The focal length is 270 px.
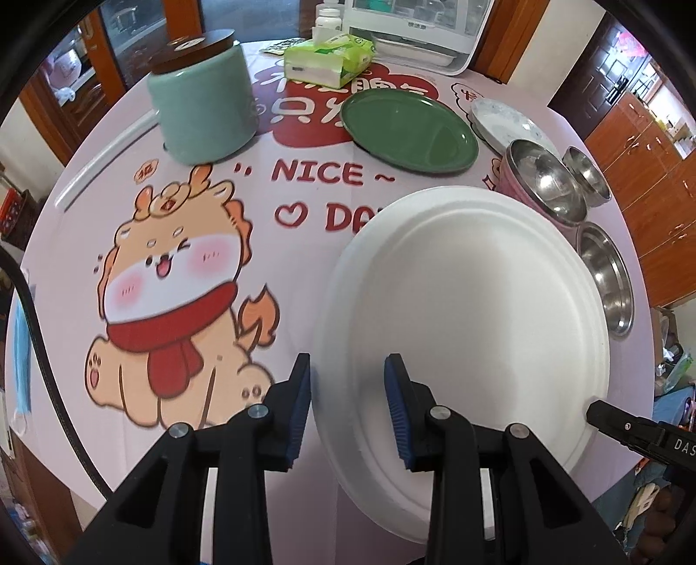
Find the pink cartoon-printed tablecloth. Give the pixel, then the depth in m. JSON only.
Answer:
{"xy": [218, 244], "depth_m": 0.216}

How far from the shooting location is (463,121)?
11.20 inches

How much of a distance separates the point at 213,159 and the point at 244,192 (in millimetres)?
62

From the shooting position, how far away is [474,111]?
0.30 metres

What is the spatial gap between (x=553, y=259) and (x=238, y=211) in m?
0.27

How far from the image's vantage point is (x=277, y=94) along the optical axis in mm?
296

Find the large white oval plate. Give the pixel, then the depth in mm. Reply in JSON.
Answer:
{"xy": [470, 313], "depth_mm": 143}

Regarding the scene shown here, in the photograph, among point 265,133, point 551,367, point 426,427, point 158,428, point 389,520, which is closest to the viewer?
point 426,427

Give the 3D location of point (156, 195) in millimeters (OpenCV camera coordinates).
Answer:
(-209, -110, 227)

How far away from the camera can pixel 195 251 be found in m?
0.21

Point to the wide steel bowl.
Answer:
(607, 283)

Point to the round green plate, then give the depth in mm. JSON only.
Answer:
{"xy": [409, 131], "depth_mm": 281}

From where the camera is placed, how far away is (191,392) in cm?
17.6

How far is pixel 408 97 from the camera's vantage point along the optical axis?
0.29 m

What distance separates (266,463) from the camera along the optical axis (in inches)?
2.47

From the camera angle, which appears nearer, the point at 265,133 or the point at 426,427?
the point at 426,427

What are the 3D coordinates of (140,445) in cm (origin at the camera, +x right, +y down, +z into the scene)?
(-17.8, 13.1, 15.2)

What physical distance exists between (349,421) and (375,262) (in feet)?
0.25

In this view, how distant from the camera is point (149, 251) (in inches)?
8.14

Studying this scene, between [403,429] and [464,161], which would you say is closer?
[403,429]

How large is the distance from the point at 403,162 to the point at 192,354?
27.2 cm
